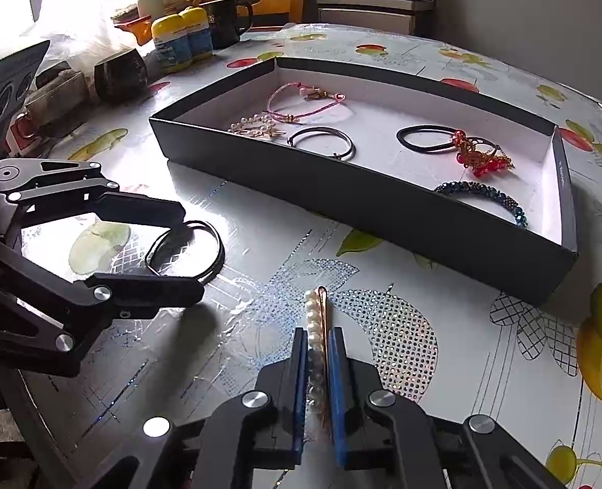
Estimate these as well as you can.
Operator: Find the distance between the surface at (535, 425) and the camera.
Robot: 9 cm.
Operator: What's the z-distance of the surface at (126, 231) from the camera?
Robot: 19 cm.
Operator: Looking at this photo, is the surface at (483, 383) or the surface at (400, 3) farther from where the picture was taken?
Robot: The surface at (400, 3).
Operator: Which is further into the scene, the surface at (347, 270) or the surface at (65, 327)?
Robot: The surface at (347, 270).
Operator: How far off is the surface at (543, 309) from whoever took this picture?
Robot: 13 cm.
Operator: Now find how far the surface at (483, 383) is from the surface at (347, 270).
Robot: 8 cm.
